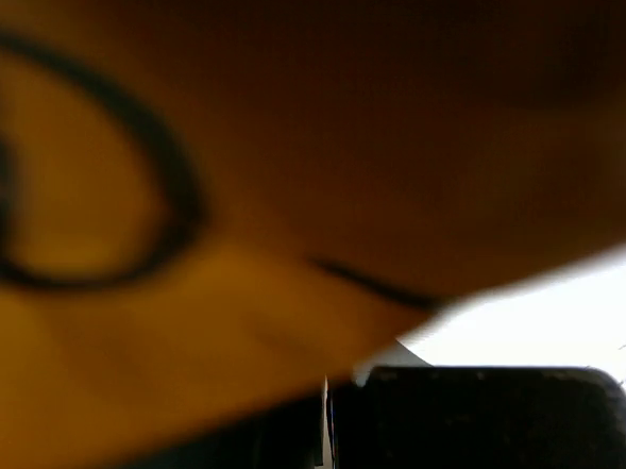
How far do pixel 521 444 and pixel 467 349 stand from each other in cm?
39.1

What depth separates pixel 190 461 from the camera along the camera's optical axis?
1.16 inches

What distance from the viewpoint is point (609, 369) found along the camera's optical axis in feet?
1.248

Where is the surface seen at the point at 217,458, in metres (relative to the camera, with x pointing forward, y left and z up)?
(0.031, 0.007, -0.016)

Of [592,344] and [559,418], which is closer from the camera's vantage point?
[559,418]

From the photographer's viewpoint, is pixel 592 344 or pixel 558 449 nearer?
pixel 558 449

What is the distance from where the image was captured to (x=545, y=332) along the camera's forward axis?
38.0 cm

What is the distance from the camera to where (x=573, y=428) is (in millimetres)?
30

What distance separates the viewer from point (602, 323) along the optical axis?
377mm

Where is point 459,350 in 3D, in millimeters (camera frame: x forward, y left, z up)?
(386, -138, -109)

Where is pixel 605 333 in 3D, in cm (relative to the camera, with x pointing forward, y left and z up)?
(37.8, -27.5, -9.3)

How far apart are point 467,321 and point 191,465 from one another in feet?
1.282

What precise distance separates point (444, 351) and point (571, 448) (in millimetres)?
385

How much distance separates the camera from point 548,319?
379mm

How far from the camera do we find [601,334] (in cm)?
37.8

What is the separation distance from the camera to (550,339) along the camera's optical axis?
14.99 inches

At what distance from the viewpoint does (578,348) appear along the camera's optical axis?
380 mm

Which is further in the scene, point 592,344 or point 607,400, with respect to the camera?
point 592,344
